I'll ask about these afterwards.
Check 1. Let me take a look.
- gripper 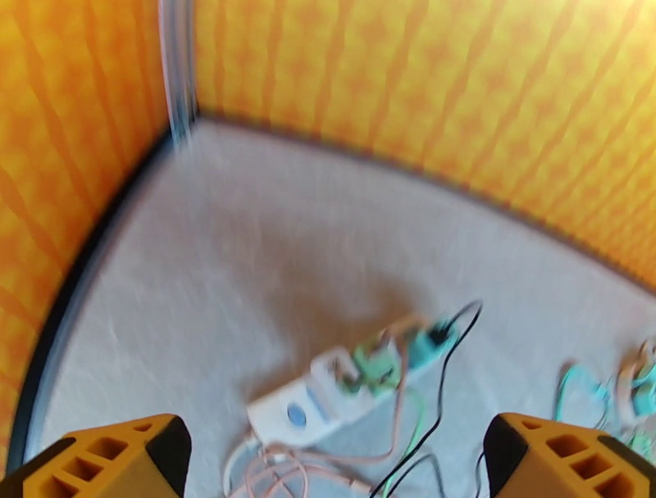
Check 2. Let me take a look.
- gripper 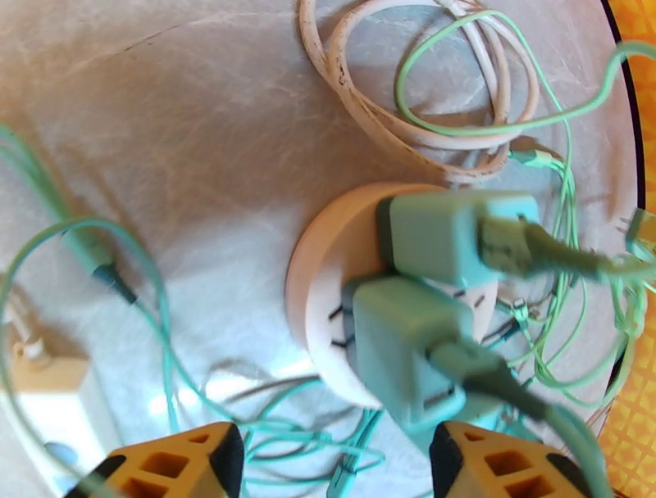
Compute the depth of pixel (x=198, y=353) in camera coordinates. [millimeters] 141mm
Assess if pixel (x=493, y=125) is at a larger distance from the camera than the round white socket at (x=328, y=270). yes
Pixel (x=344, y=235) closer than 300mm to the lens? yes
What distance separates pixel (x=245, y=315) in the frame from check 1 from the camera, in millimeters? 316mm
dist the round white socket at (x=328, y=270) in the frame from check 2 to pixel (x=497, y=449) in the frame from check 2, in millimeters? 81mm
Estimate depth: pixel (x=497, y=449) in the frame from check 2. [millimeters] 68mm
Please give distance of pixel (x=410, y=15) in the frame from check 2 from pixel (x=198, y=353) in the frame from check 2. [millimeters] 195mm
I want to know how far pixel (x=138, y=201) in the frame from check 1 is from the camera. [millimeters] 353mm
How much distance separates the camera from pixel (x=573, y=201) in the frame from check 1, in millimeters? 425mm
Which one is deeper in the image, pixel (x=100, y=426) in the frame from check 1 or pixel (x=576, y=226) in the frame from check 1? pixel (x=576, y=226) in the frame from check 1
